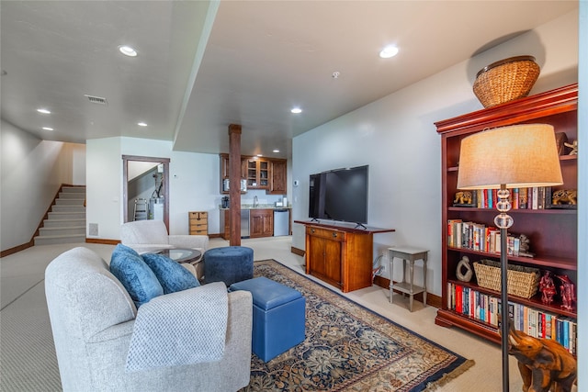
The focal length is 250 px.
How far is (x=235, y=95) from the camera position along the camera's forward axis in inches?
121

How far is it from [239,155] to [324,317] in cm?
293

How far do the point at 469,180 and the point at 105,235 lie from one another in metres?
7.49

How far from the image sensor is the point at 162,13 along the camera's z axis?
199 cm

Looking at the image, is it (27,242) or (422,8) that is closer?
(422,8)

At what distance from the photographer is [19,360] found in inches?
72.0

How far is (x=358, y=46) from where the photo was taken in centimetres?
209

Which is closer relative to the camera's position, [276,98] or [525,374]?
[525,374]

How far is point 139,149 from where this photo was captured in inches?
244

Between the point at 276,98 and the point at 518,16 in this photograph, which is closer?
the point at 518,16

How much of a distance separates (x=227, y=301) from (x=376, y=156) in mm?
2744

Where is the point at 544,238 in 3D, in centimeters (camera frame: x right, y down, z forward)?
(194, 33, 193)

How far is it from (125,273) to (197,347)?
58 cm

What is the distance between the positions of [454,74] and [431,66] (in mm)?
249

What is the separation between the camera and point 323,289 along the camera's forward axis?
10.3 ft

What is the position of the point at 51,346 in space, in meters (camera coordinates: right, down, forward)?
(-1.95, 1.22, 2.01)

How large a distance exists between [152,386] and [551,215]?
283cm

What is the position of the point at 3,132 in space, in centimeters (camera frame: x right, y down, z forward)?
(-548, -120, 470)

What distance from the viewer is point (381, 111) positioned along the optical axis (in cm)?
328

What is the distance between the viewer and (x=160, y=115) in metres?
4.47

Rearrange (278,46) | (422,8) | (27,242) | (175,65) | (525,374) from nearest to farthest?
(525,374) < (422,8) < (278,46) < (175,65) < (27,242)

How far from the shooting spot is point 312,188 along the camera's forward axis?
4145mm

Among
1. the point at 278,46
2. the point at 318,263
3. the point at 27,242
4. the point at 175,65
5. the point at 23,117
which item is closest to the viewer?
the point at 278,46
